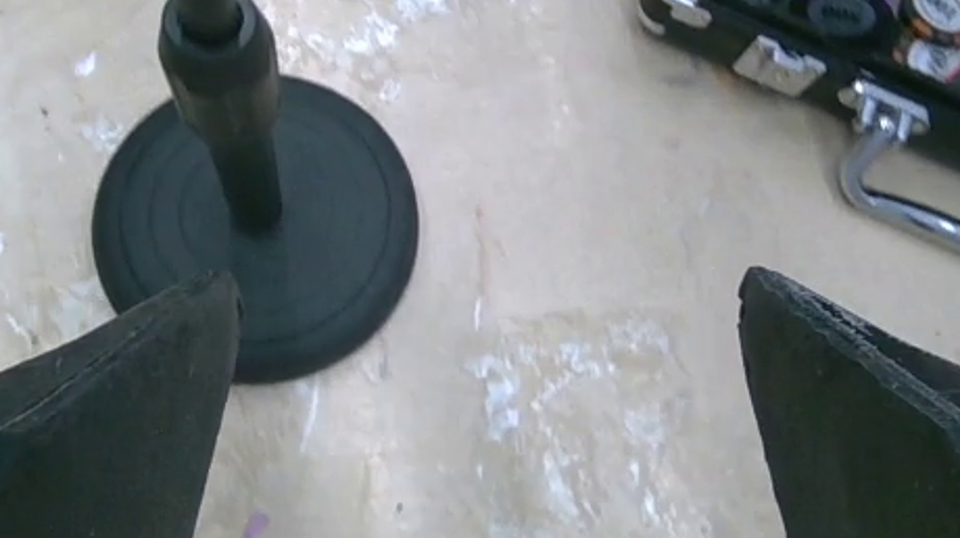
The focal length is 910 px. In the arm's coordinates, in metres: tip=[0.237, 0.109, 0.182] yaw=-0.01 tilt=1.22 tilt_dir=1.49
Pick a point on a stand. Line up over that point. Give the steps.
Stand: pixel (257, 188)
Going straight down, the gripper lands at: (393, 453)
Offset right in the picture ≈ -0.047 m
Offset up in the picture ≈ 0.067 m
Picture right, in the arm's axes = (cos(yaw), sin(yaw)) = (cos(-0.01), sin(-0.01)) = (1.000, -0.010)
Picture up, in the arm's axes = (-sin(yaw), cos(yaw)) = (0.010, 1.000)
Move = offset right · picture right + offset up · picture up = -0.047 · (1.000, -0.010) + 0.067 · (0.010, 1.000) = (-0.046, 0.067) m
New position = tip + move = (0.237, 0.109) + (-0.046, 0.067) = (0.191, 0.176) m
Length of the move = √((-0.046)² + 0.067²) = 0.081 m
Lined up before the move (within 0.02 m)? 0.081 ≥ 0.02, so no
